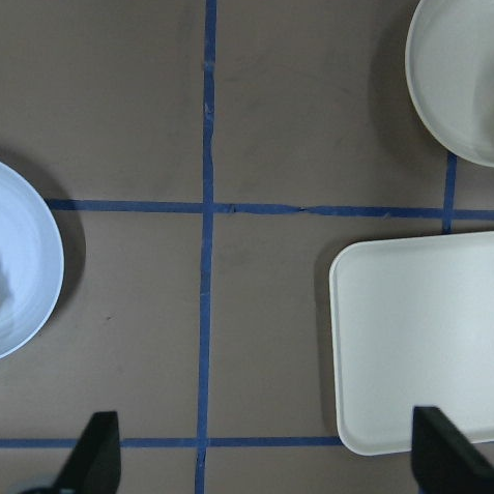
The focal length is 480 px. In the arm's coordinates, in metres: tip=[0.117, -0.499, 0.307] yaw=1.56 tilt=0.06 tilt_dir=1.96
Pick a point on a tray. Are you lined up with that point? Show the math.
Tray: pixel (444, 320)
Going straight down, the gripper lands at: (222, 283)
Gap right in the image ≈ 0.226 m
Gap up in the image ≈ -0.045 m
Image right, in the arm's axes = (cos(yaw), sin(yaw)) = (cos(1.56), sin(1.56)) = (0.011, 1.000)
Image up, in the arm's axes = (-sin(yaw), cos(yaw)) = (-1.000, 0.011)
Move = gap right · image right + gap up · image up = 0.226 · (0.011, 1.000) + (-0.045) · (-1.000, 0.011) = (0.047, 0.226) m
New position = tip + move = (0.117, -0.499) + (0.047, 0.226) = (0.164, -0.273) m
Length of the move = √(0.047² + 0.226²) = 0.231 m
Lined up (within 0.02 m)? 0.231 ≥ 0.02, so no
